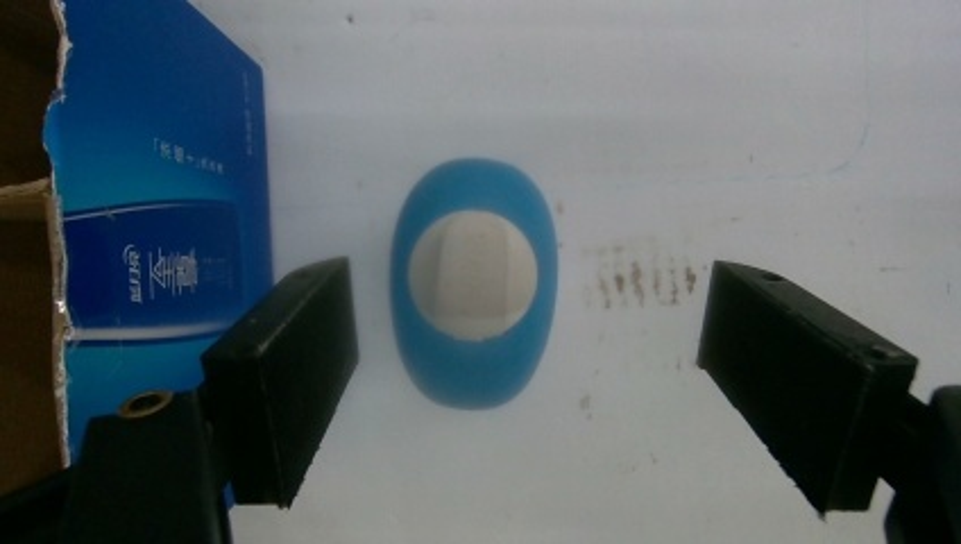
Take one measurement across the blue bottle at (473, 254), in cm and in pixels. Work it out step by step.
Real size ~ 15.7 cm
Opposite edges: (473, 159), (473, 406)
Apparent size = 406 - 159 = 247 px
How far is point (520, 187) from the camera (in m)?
0.308
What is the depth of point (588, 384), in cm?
31.7
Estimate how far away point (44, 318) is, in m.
0.245
